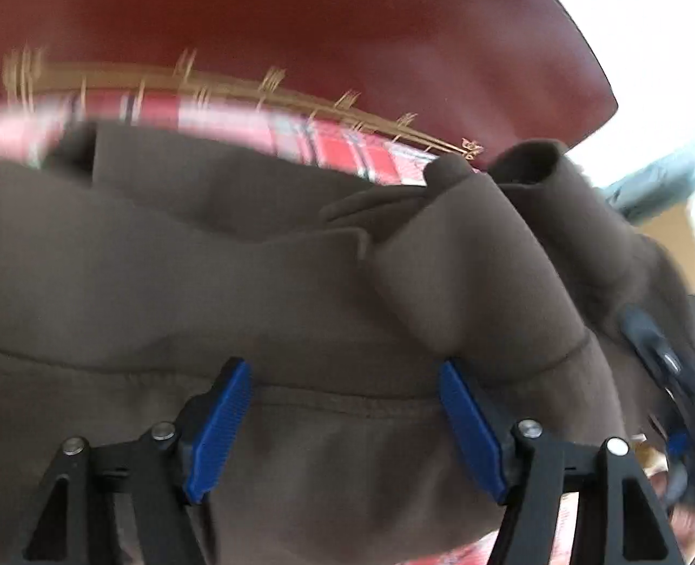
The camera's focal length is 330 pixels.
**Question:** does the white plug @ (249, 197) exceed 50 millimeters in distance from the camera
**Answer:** I don't see any white plug in this image.

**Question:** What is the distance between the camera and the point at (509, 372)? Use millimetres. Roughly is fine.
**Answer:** That's 109 millimeters.

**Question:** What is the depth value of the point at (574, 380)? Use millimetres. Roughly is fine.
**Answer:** The depth is 94 millimeters.

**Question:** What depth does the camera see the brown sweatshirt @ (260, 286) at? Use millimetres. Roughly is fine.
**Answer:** Roughly 128 millimeters.

